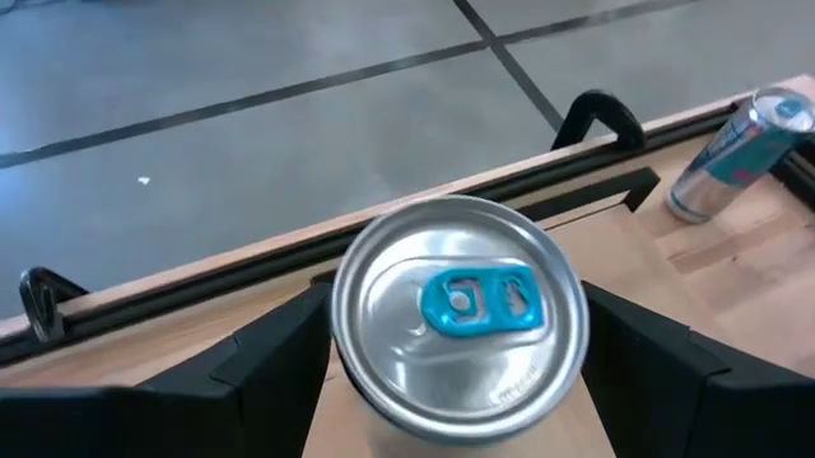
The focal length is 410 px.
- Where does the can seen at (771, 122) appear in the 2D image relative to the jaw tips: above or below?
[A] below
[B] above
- B
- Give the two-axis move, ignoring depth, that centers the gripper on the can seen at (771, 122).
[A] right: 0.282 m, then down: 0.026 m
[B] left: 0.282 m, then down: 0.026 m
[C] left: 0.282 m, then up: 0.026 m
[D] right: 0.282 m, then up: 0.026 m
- D
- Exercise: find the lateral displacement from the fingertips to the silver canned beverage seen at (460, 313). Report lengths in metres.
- right: 0.001 m
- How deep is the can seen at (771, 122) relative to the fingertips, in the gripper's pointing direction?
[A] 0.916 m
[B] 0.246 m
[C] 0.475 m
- B
